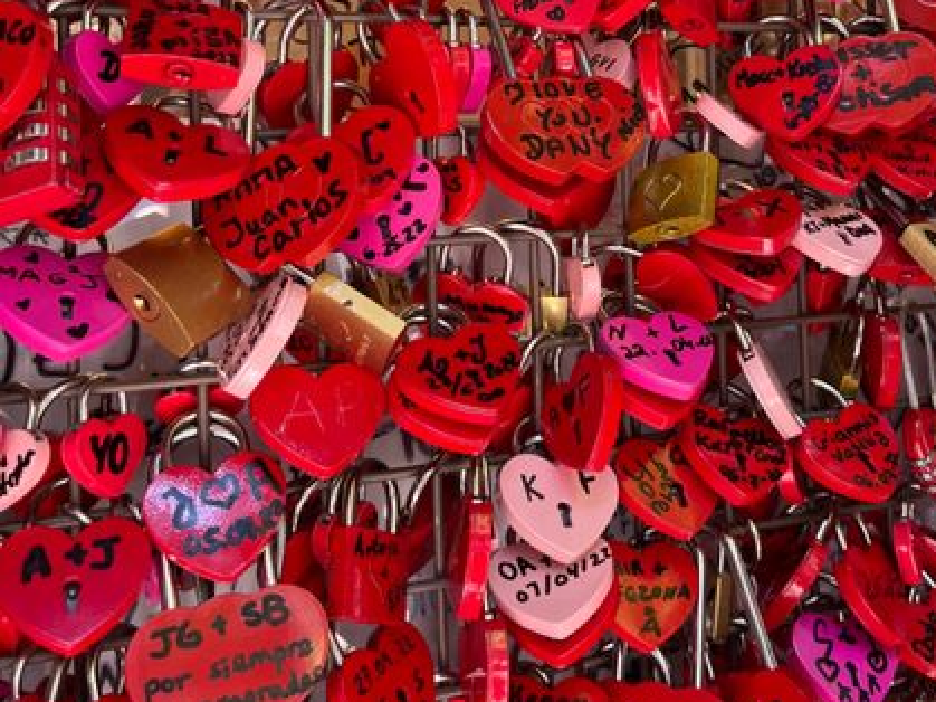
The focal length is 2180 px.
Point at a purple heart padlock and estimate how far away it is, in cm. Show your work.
Location: (400, 222)
Opposite edges: (365, 264), (438, 175)
Size in the image = √((438 − 365)² + (264 − 175)²) = 115 px
Actual size ≈ 3.7 cm
Distance = focal length × actual size ÷ size in the image = 2180 × 3.7 ÷ 115 = 70.1 cm
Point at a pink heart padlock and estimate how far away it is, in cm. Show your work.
Location: (550, 589)
Opposite edges: (490, 589), (610, 586)
Size in the image = √((610 − 490)² + (589 − 586)²) = 120 px
Actual size ≈ 3.9 cm
Distance = focal length × actual size ÷ size in the image = 2180 × 3.9 ÷ 120 = 70.8 cm
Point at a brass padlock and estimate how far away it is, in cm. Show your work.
Location: (177, 287)
Opposite edges: (112, 253), (240, 318)
Size in the image = √((240 − 112)² + (318 − 253)²) = 144 px
Actual size ≈ 4.2 cm
Distance = focal length × actual size ÷ size in the image = 2180 × 4.2 ÷ 144 = 63.6 cm
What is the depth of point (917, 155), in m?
0.783
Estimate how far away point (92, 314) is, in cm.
64.3
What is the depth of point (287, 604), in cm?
66.1
